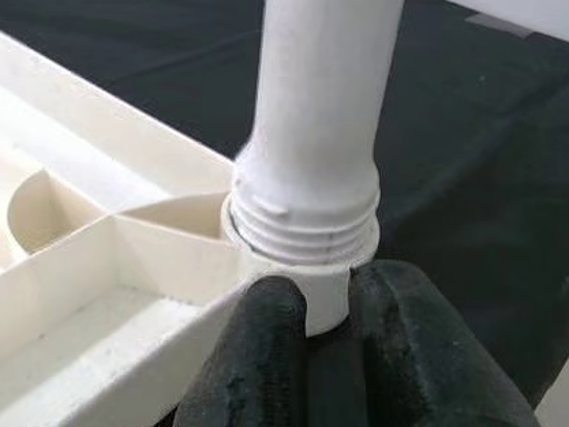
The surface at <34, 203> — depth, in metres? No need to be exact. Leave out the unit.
0.23
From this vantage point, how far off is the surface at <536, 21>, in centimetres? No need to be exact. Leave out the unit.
58
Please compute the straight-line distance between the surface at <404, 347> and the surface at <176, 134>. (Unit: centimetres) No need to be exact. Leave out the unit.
20
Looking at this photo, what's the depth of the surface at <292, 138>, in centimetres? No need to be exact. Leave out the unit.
18
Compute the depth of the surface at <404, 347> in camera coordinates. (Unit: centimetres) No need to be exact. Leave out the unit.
7
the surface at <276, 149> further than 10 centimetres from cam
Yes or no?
yes
